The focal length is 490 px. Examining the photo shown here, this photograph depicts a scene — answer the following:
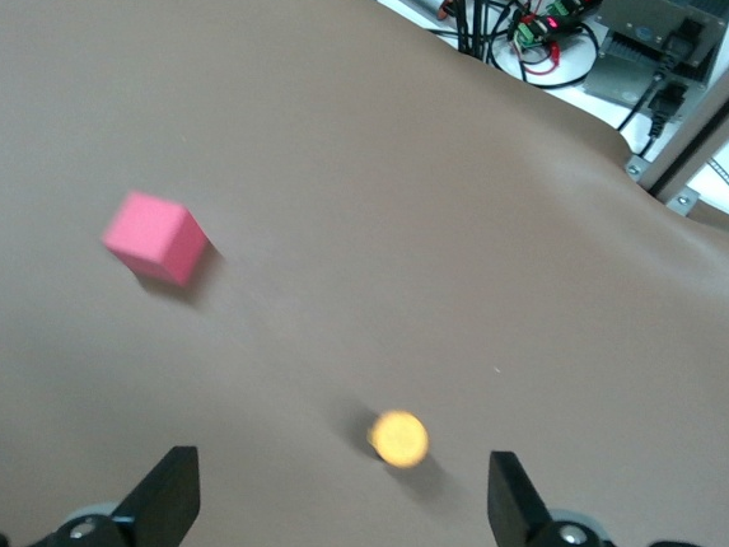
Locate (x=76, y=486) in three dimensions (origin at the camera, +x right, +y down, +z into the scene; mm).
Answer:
(-253, 187, 428)

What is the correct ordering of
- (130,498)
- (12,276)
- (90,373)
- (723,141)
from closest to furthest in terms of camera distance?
(130,498)
(723,141)
(90,373)
(12,276)

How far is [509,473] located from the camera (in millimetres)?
131

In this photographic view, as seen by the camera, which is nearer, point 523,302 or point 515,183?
point 523,302

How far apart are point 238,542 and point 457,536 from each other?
0.182 meters

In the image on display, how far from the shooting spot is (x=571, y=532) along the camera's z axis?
0.102 m

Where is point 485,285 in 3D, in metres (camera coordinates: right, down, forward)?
(0.119, 0.012, 0.483)

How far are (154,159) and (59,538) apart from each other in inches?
20.87

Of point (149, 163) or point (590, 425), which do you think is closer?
point (590, 425)

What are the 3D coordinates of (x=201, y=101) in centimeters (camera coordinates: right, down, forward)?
(-19.4, -20.5, 59.7)

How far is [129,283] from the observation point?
50.5 cm

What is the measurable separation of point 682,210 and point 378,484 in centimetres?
40.6

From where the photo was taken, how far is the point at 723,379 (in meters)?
0.433

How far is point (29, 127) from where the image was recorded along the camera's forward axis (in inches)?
23.45

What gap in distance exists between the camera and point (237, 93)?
59.9cm

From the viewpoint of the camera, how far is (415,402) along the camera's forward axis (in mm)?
442

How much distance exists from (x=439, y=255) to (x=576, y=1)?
1.287ft

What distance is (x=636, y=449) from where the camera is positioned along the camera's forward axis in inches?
16.29

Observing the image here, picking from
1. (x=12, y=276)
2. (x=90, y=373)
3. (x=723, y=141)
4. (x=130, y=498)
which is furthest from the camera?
(x=12, y=276)

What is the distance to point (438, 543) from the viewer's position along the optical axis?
1.292ft

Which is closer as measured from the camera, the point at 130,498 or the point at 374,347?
the point at 130,498

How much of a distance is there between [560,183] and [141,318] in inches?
17.79

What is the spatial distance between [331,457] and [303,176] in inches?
11.63
